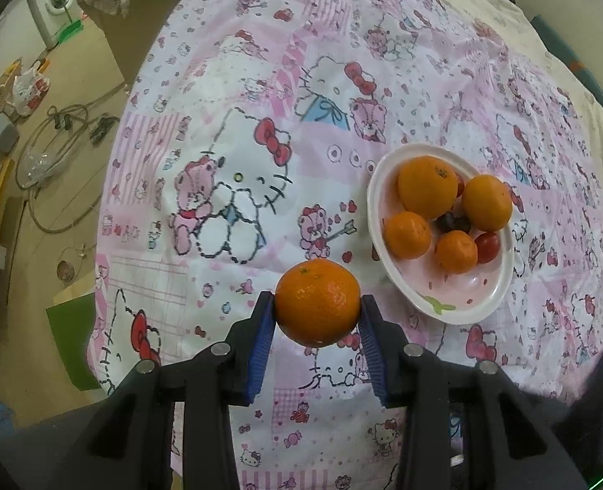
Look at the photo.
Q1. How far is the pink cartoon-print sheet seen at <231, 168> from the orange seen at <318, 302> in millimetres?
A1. Looks like 146 millimeters.

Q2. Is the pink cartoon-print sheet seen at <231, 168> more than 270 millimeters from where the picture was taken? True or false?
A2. false

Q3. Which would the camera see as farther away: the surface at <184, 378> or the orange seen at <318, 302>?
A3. The orange seen at <318, 302>, it's more distant.

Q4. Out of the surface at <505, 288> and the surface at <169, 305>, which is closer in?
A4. Pretty sure it's the surface at <169, 305>.

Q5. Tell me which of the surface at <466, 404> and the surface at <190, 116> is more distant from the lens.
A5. The surface at <190, 116> sits farther back.

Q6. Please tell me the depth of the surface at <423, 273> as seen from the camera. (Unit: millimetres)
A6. The surface at <423, 273> sits about 233 millimeters away.

